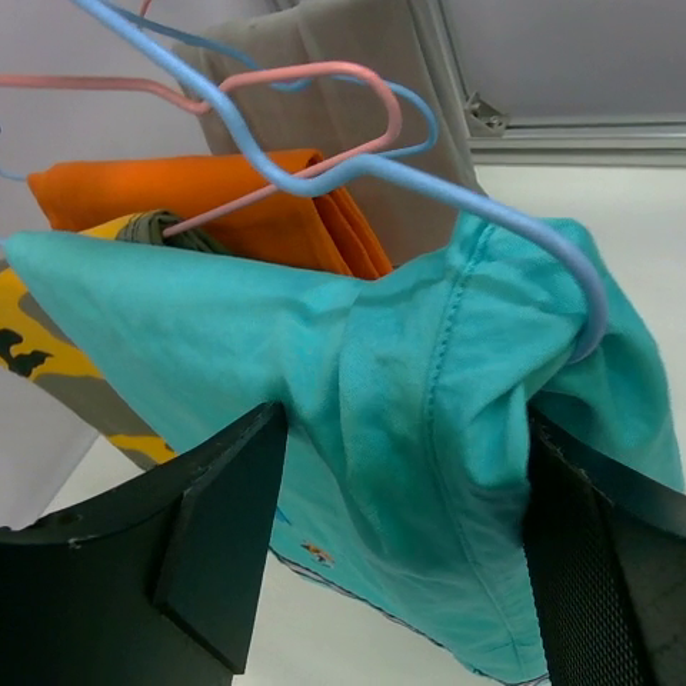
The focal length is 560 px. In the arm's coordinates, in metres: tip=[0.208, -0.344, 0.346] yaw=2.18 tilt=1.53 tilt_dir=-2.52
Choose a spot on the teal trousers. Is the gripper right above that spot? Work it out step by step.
Teal trousers: pixel (423, 415)
Spot straight below the gripper: (391, 415)
Error right in the picture ≈ 0.020 m
Error up in the picture ≈ -0.021 m
Picture right, in the arm's axes = (cos(yaw), sin(yaw)) = (cos(2.18), sin(2.18)) = (-0.572, 0.820)
Picture up, in the arm's axes = (-sin(yaw), cos(yaw)) = (-0.820, -0.572)
Move = error right × picture right + error up × picture up = 0.020 × (-0.572, 0.820) + (-0.021) × (-0.820, -0.572) = (0.006, 0.028) m
Target = tip + move = (0.208, -0.344) + (0.006, 0.028) = (0.214, -0.316) m
Distance to move = √(0.006² + 0.028²) = 0.029 m
Lined up (within 0.02 m)? 0.029 ≥ 0.02, so no
